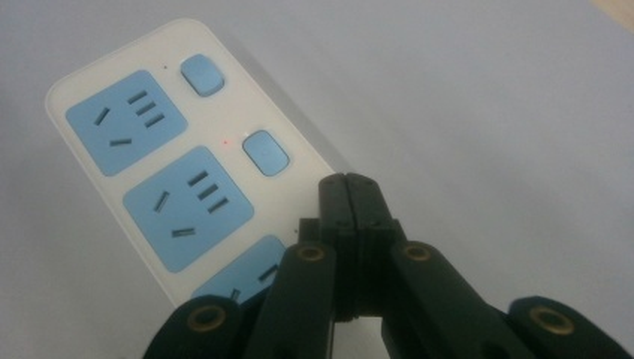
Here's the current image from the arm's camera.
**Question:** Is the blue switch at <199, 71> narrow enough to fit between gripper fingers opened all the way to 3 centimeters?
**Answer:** Yes.

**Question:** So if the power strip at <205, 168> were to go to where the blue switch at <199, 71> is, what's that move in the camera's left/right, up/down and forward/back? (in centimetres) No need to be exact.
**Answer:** 1 centimeter left, 4 centimeters up and 1 centimeter forward.

